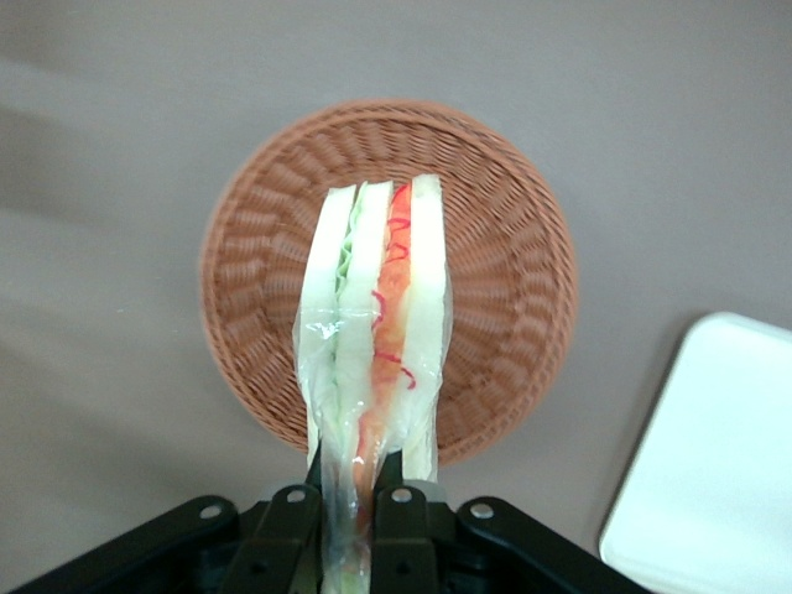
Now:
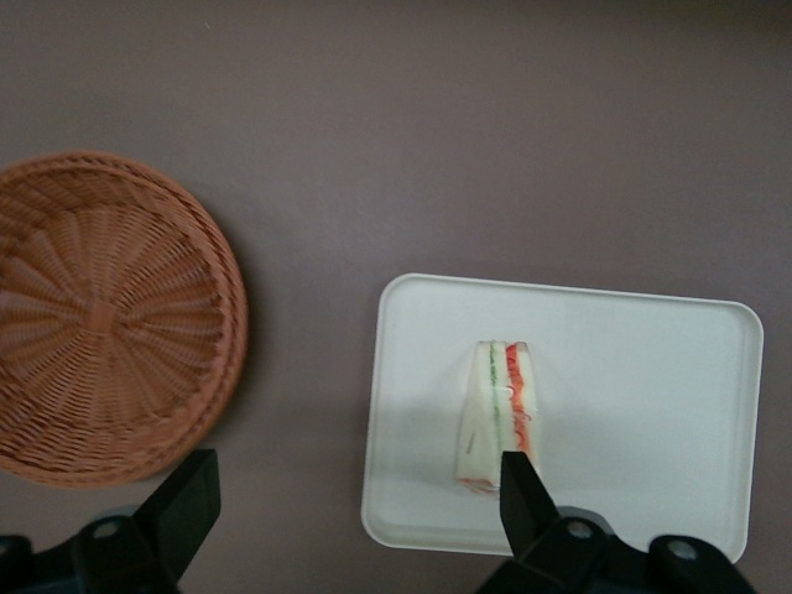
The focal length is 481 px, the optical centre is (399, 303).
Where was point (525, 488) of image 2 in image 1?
on the gripper
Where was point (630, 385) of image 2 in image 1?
out of view
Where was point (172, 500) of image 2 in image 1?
on the gripper
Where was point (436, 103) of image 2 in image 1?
out of view
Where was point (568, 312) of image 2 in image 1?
out of view
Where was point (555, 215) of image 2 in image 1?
out of view
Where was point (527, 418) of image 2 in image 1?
out of view
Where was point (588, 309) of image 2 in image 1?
out of view
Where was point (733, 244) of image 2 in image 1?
out of view
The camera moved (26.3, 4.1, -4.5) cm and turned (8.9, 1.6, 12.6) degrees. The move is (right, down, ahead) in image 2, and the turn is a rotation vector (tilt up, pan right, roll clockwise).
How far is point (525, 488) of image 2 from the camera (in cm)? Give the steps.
Match in image 1: it moves with the camera, so can't triangulate
Depth by eye: about 12.1 cm
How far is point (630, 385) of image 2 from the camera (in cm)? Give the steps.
Match in image 1: out of view, so can't triangulate
Depth by eye: about 47.1 cm
